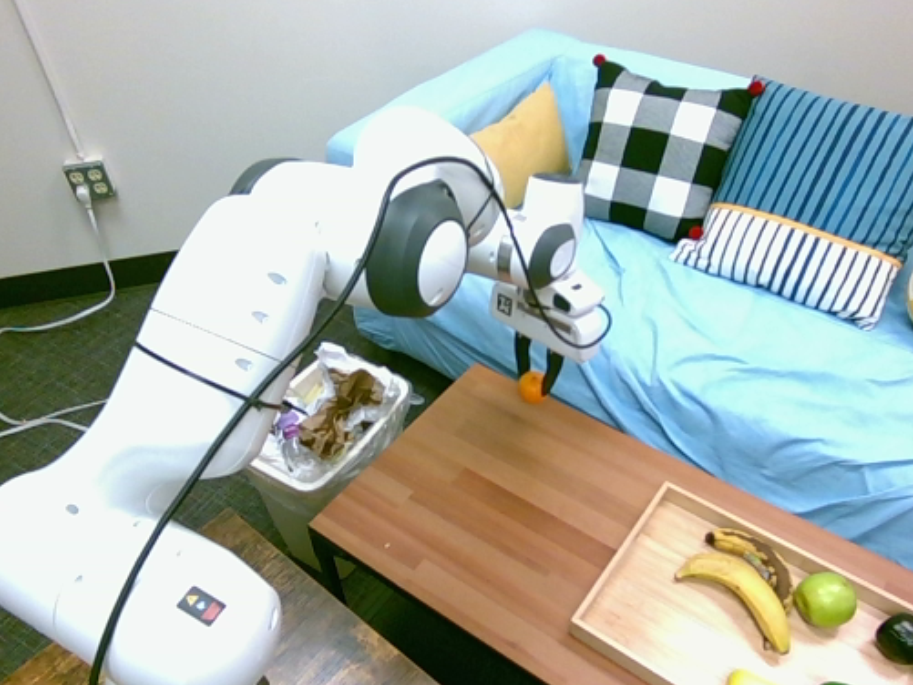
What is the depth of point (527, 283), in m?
0.961
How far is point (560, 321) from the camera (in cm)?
109.5
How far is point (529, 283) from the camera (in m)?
0.960
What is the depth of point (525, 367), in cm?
121.1
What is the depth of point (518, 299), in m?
1.142
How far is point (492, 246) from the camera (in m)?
0.748
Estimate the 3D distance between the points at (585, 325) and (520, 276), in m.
0.155
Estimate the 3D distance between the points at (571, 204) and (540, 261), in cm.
10.9
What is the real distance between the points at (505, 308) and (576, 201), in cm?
22.9
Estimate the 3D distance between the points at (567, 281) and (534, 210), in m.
0.135
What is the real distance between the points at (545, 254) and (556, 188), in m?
0.104
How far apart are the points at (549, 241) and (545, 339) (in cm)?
21.9
